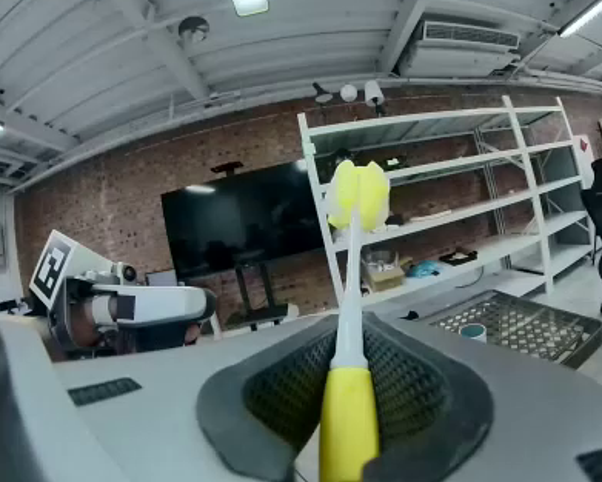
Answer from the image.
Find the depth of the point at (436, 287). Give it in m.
2.13 metres.
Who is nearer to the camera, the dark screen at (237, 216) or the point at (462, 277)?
Closer: the dark screen at (237, 216)
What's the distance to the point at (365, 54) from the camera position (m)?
Maybe 1.94 metres.
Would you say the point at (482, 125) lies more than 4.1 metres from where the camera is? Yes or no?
no
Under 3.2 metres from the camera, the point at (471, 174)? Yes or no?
yes
